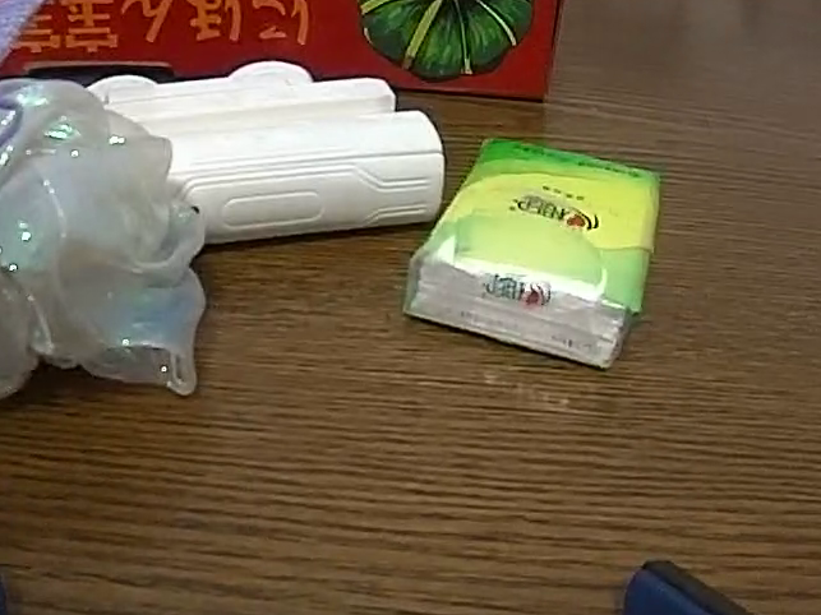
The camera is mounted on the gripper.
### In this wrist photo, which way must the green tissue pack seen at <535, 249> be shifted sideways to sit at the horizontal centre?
left

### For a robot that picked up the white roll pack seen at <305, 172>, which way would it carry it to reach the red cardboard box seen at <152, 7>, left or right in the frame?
left

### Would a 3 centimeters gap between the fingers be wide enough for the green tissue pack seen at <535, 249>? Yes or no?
No.

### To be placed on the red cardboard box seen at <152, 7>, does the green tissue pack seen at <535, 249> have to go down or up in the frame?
up

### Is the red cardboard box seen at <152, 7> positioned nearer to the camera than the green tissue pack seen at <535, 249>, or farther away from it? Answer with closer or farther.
farther

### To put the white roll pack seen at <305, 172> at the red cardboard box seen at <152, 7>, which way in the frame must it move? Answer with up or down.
up

